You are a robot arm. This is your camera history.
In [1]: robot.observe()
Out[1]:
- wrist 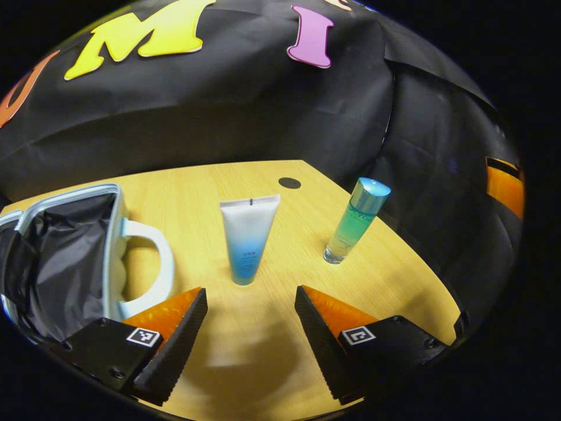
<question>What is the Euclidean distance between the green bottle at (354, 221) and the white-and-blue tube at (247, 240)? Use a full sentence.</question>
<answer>The green bottle at (354, 221) and the white-and-blue tube at (247, 240) sit about 0.132 meters from each other.</answer>
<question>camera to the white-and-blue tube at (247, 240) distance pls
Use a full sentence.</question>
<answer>The image puts the white-and-blue tube at (247, 240) at a depth of 0.164 meters.</answer>
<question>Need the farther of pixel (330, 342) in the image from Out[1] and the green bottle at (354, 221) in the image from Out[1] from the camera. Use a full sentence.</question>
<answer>Looking at pixel (330, 342) in the image from Out[1] and the green bottle at (354, 221) in the image from Out[1], the one further back is the green bottle at (354, 221) in the image from Out[1].</answer>
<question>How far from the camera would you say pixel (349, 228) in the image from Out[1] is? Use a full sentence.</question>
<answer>The range from the camera to pixel (349, 228) in the image from Out[1] is 0.224 meters.</answer>
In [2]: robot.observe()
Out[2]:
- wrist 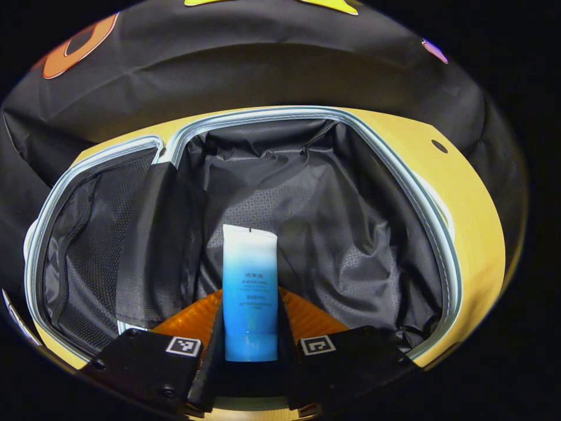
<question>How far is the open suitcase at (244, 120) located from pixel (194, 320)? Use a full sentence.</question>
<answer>The vector from the open suitcase at (244, 120) to pixel (194, 320) has a length of 0.228 meters.</answer>
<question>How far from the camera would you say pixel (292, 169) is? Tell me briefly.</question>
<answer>The depth of pixel (292, 169) is 0.218 meters.</answer>
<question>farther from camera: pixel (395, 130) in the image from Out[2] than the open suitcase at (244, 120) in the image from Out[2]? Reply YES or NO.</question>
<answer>YES</answer>
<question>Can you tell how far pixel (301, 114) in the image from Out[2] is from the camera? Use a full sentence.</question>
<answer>The distance between the lens and pixel (301, 114) in the image from Out[2] is 0.205 meters.</answer>
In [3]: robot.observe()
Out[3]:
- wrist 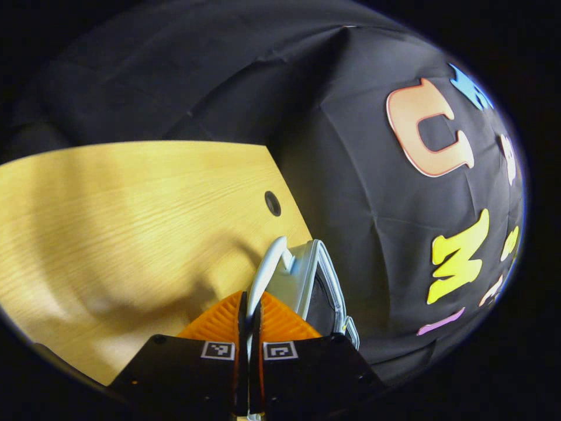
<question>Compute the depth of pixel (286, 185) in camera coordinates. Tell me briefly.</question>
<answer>The z-distance from the camera to pixel (286, 185) is 0.446 meters.</answer>
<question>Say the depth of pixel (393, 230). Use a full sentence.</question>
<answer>Relative to the camera, pixel (393, 230) sits at a depth of 0.415 meters.</answer>
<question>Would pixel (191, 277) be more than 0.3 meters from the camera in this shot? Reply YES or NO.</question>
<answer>NO</answer>
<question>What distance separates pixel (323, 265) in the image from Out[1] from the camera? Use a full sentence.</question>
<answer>In camera coordinates, pixel (323, 265) in the image from Out[1] has a depth of 0.271 meters.</answer>
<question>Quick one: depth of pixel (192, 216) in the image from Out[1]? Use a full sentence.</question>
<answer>The distance from the camera to pixel (192, 216) in the image from Out[1] is 0.282 meters.</answer>
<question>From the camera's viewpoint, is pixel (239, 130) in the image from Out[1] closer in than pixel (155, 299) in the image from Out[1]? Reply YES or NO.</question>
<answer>NO</answer>
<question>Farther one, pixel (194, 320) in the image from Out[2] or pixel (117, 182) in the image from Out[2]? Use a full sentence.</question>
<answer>Between pixel (194, 320) in the image from Out[2] and pixel (117, 182) in the image from Out[2], the more distant from the lens is pixel (117, 182) in the image from Out[2].</answer>
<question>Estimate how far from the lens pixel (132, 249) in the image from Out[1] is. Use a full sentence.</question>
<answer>The distance between the camera and pixel (132, 249) in the image from Out[1] comes out to 0.199 meters.</answer>
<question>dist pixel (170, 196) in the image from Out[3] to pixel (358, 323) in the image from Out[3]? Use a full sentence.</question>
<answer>The distance of pixel (170, 196) in the image from Out[3] from pixel (358, 323) in the image from Out[3] is about 0.790 meters.</answer>
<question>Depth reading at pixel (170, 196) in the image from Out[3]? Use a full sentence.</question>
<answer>Seen from the camera, pixel (170, 196) in the image from Out[3] lies at a depth of 0.133 meters.</answer>
